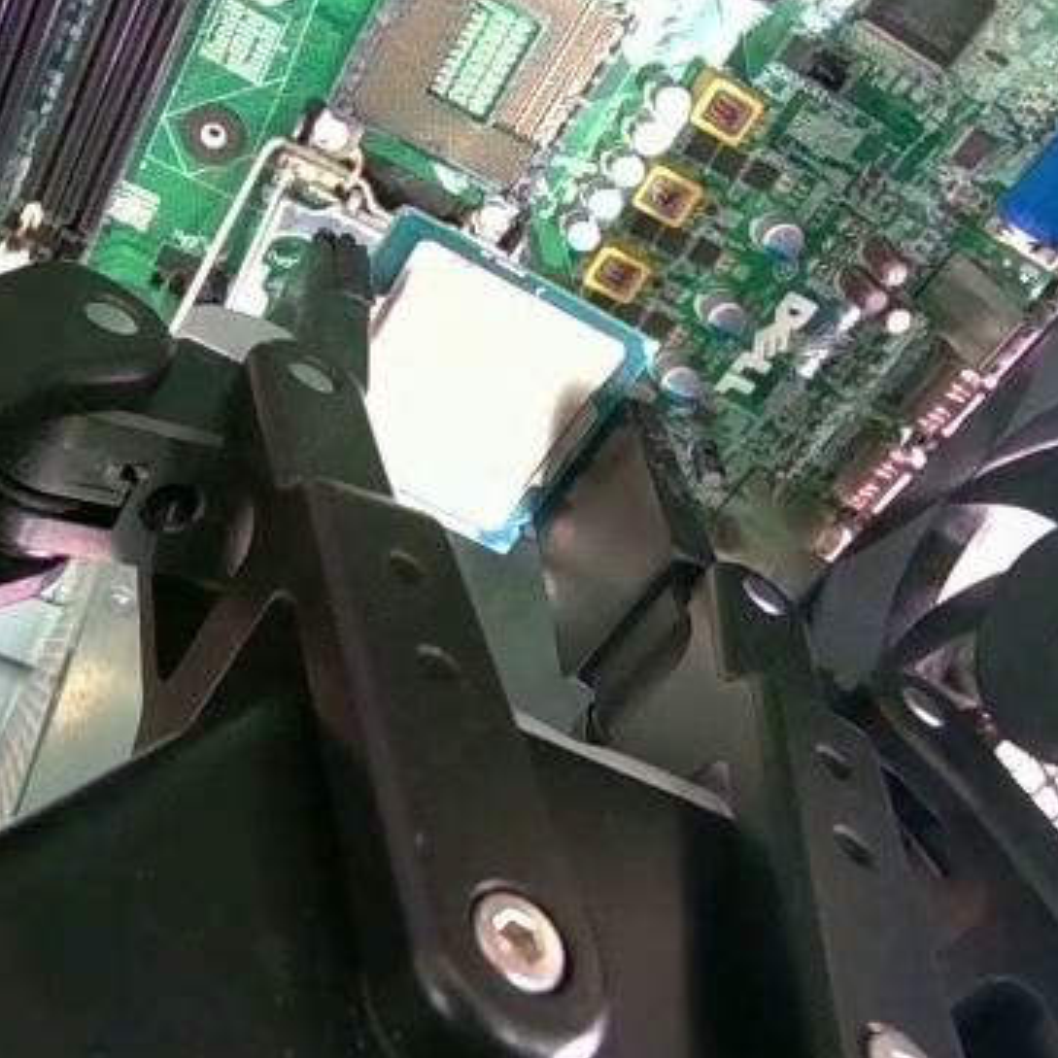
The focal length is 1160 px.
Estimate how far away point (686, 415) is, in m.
0.254
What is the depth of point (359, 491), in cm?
9.4
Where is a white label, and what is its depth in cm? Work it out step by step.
Location: (794, 313)
Edges: (731, 392), (808, 297)
Size in the image = sqrt((808 - 731)^2 + (392 - 297)^2) = 122 px
Actual size: about 2.5 cm
Depth = focal length * actual size / size in the image = 1160 * 2.5 / 122 = 23.8 cm
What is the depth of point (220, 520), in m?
0.109
